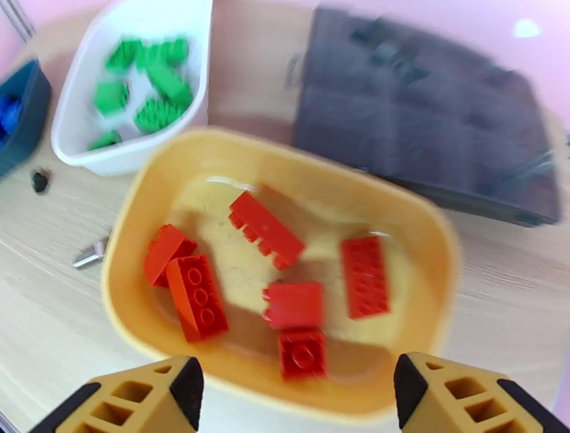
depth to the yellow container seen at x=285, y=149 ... 20.3 centimeters
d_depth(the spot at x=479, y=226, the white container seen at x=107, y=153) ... 7.1 centimeters
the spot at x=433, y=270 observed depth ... 21.3 centimeters
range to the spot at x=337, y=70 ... 23.0 centimeters
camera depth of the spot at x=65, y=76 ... 29.1 centimeters
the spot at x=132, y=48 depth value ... 27.6 centimeters
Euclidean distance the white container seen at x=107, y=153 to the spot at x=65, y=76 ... 26.8 centimeters
